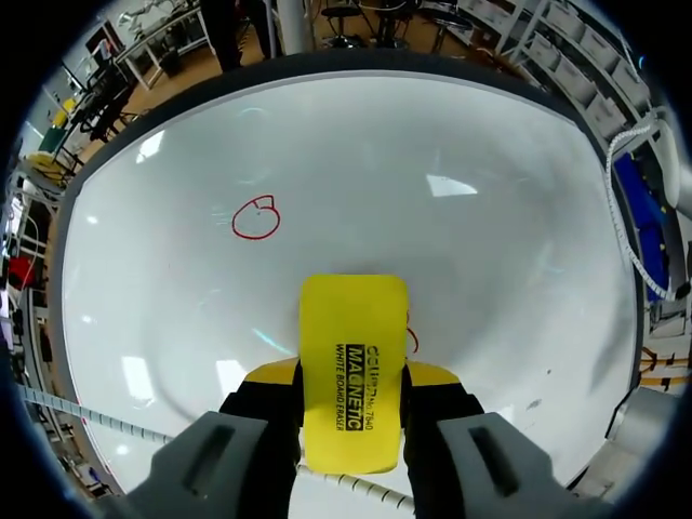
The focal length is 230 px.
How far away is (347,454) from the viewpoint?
3.11 inches

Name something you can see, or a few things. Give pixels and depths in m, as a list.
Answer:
- yellow eraser (351, 324): 0.095 m
- whiteboard (464, 207): 0.140 m

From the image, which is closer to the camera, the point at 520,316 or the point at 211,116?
the point at 520,316

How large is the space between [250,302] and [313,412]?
0.07 m

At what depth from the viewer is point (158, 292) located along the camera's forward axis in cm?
12.3

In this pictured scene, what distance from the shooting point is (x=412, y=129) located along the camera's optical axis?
0.15 metres

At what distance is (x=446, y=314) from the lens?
126 mm

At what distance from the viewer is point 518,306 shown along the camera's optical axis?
12.7 cm

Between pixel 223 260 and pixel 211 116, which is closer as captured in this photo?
pixel 223 260

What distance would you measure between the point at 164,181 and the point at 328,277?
17.9 cm

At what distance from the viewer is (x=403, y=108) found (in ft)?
0.51

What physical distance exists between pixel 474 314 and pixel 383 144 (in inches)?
5.17

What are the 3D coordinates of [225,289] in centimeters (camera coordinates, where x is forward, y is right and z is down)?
(12.6, -7.8, 1.5)

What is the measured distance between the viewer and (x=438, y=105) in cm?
15.9

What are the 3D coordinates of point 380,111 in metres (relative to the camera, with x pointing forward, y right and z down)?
(0.154, 0.023, -0.124)

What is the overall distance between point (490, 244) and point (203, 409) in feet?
0.75

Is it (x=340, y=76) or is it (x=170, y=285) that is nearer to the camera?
(x=170, y=285)

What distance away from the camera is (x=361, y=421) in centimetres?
8.4
